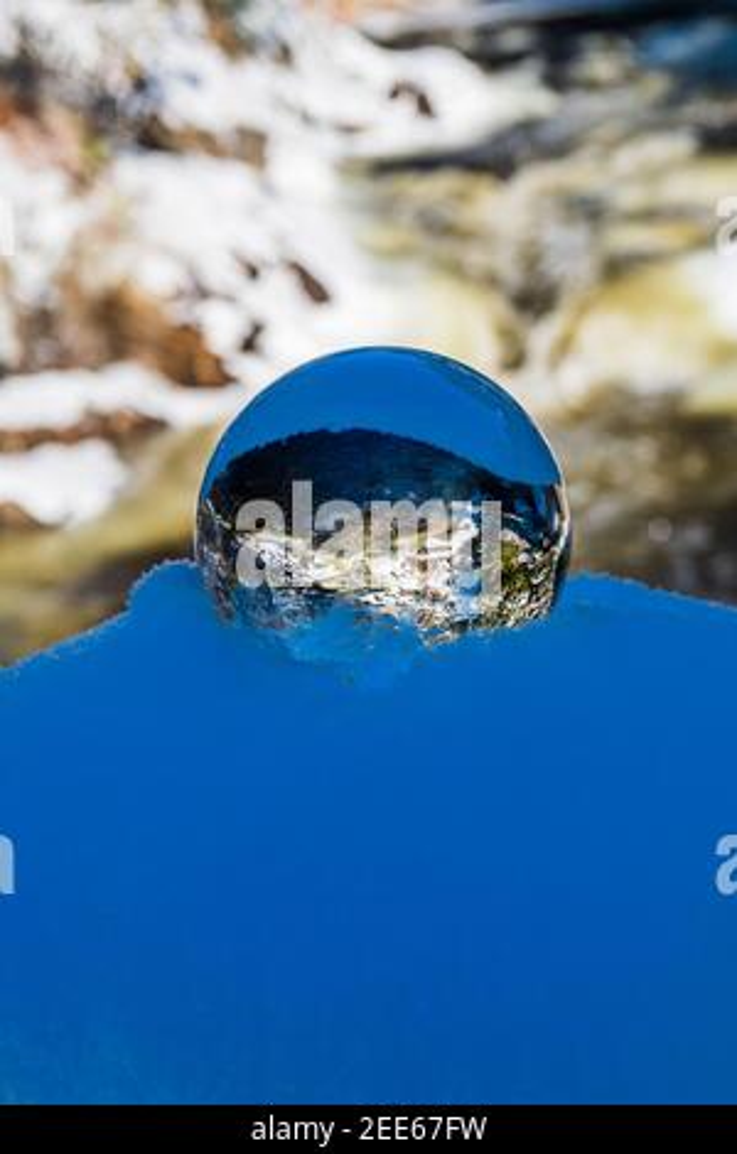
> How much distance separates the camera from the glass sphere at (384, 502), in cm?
Approximately 51.1 cm.
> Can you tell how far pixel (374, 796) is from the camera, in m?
Around 0.481 m.
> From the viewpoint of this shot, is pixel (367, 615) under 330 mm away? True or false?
False.
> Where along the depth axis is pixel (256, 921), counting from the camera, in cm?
Pixel (256, 921) sits about 46.7 cm away.
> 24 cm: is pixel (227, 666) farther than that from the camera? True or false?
True.
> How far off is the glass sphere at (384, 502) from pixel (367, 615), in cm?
Around 2.4 cm, point to point.
